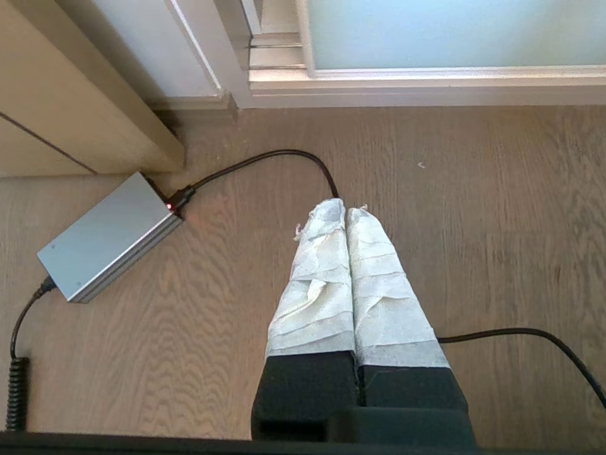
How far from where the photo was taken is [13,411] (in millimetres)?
658

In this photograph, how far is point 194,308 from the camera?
68.8 cm

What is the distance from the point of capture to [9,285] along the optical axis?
724mm

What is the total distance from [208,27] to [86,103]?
191 millimetres

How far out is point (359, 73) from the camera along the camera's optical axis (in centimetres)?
68.8

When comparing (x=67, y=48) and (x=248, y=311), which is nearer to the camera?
(x=67, y=48)

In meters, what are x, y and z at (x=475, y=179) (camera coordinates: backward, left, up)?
(-0.704, -0.293, 0.082)

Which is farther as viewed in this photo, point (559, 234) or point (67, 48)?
point (559, 234)

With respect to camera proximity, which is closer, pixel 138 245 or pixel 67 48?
pixel 67 48

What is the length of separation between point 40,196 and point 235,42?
18.27 inches

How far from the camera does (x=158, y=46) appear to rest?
576 mm

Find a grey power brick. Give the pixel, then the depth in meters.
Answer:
[110,237], 0.670 meters

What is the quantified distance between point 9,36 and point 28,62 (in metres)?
0.040

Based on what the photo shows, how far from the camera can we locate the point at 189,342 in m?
0.675

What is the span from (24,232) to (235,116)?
1.440ft

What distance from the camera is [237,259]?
70.2cm

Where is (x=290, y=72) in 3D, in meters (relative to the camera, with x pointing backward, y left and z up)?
(-0.700, 0.022, 0.261)

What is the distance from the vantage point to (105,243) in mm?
668
